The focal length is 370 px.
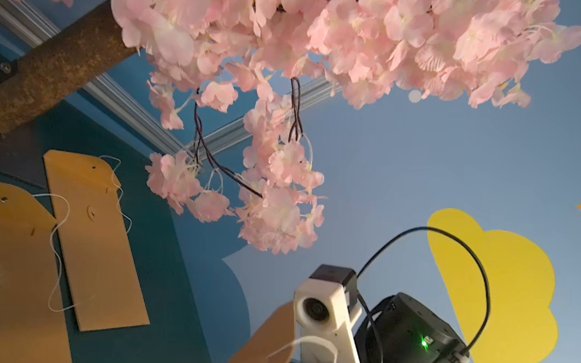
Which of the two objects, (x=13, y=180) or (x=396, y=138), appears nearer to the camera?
(x=13, y=180)

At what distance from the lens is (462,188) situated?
0.816 meters

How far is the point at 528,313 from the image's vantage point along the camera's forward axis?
2.452 feet

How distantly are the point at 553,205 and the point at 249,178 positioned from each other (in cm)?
62.2

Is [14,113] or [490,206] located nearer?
[14,113]

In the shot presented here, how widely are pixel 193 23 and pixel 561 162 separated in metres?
0.803

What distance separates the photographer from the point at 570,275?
75.6cm

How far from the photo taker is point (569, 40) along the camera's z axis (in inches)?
17.74

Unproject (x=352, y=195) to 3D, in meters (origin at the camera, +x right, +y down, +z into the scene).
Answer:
(0.124, 0.035, 0.842)

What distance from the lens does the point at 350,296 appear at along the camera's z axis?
0.286 meters

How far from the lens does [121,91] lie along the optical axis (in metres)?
0.586

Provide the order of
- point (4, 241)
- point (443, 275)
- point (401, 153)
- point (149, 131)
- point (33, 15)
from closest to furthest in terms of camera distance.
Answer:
point (4, 241) → point (33, 15) → point (149, 131) → point (443, 275) → point (401, 153)

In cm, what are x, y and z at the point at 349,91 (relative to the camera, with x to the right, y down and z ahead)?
(5.2, -7.9, 40.3)

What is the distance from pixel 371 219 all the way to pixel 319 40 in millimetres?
560

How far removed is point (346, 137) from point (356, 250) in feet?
0.764

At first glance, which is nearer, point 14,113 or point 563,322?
point 14,113

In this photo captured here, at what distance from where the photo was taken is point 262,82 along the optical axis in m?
0.397

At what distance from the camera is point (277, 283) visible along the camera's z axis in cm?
81.7

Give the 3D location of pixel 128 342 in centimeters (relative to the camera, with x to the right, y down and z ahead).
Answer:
(-23.3, 21.7, 47.0)

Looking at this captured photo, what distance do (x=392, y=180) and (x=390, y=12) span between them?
55.1 cm

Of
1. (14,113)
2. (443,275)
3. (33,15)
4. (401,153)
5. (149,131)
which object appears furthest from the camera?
(401,153)

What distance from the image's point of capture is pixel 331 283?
277mm

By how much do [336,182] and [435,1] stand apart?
545 millimetres
